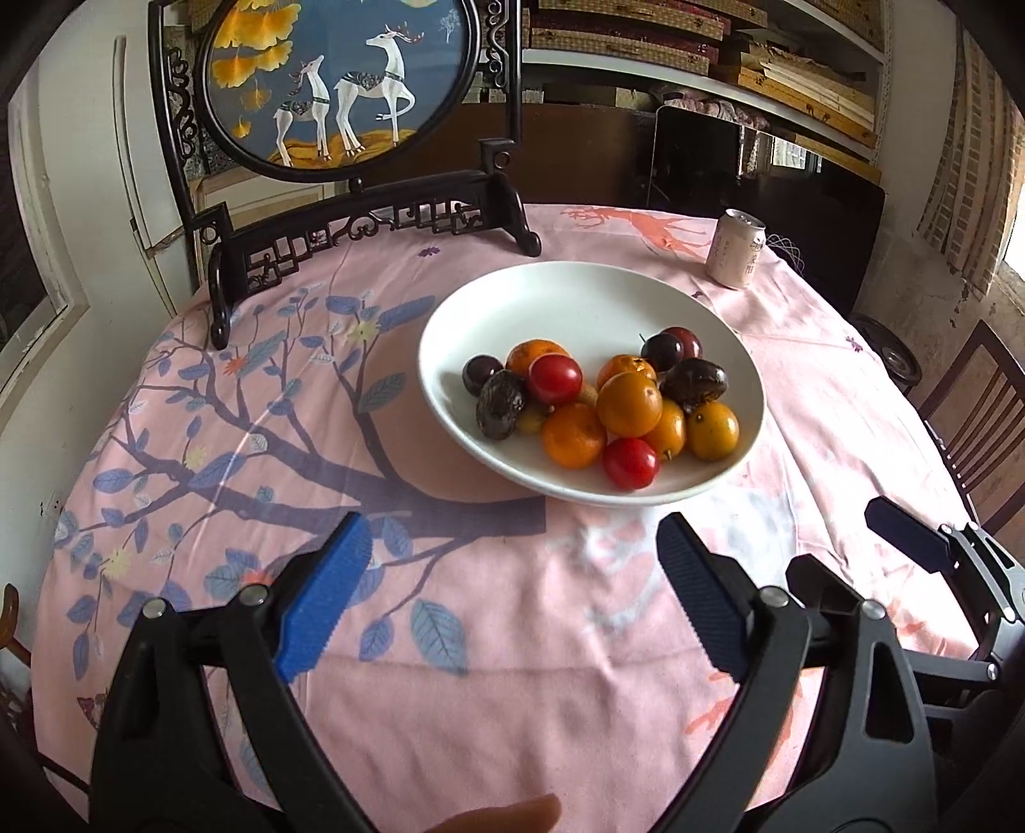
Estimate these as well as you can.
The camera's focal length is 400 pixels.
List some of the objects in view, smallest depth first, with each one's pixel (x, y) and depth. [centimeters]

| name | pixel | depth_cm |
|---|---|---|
| orange fruit | [630, 405] | 20.3 |
| red tomato | [631, 464] | 20.8 |
| orange fruit | [712, 428] | 21.3 |
| orange fruit | [573, 436] | 21.7 |
| orange fruit | [668, 438] | 21.8 |
| red tomato | [554, 379] | 22.1 |
| orange fruit | [618, 364] | 25.0 |
| orange fruit | [519, 359] | 25.1 |
| red tomato | [692, 346] | 27.2 |
| white plate | [598, 312] | 35.2 |
| silver beverage can | [739, 239] | 37.6 |

